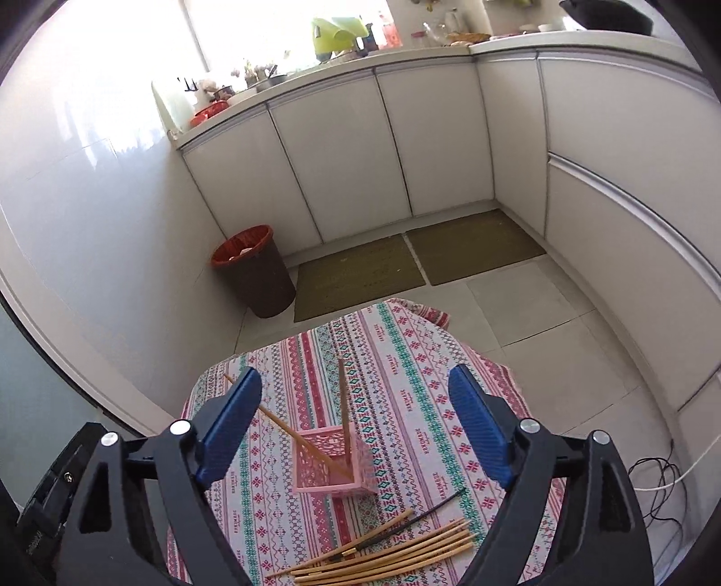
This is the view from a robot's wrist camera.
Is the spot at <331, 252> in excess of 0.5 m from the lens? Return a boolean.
true

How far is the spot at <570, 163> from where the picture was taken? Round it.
~0.52 m

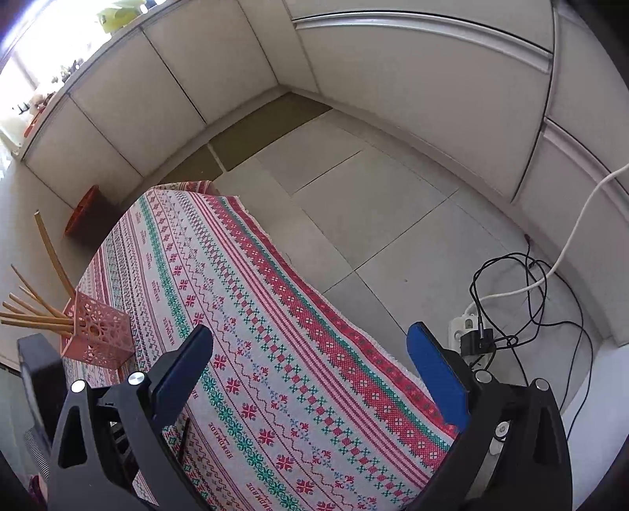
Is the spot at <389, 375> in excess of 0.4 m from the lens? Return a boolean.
false

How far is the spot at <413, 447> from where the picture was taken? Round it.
~0.13 m

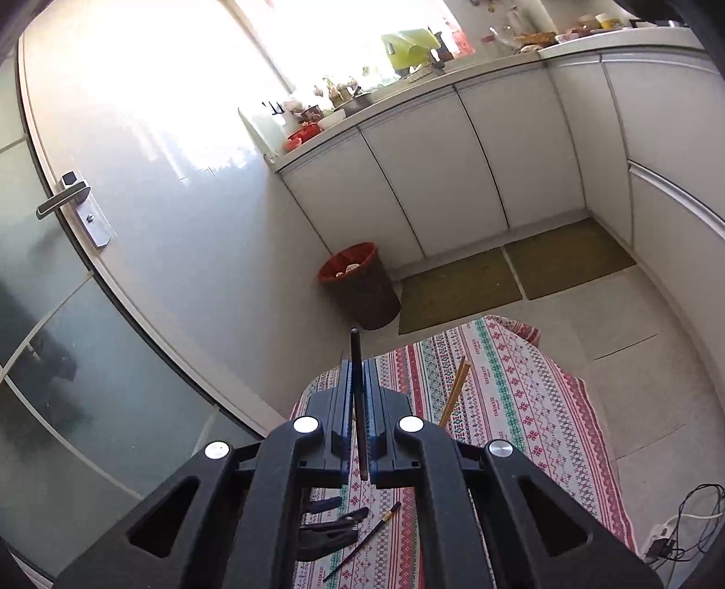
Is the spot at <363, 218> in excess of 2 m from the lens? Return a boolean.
false

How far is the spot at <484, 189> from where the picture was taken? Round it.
~1.03 m

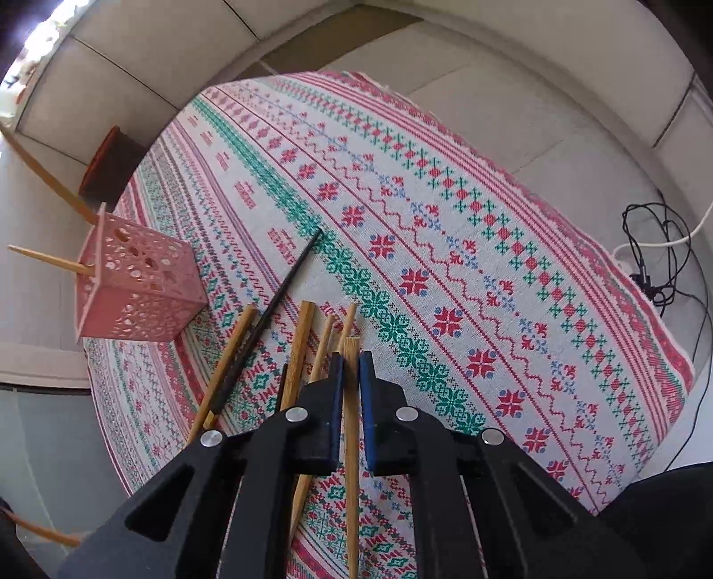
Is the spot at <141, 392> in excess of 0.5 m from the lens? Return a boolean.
false

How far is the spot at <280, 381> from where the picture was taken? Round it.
~0.16 m

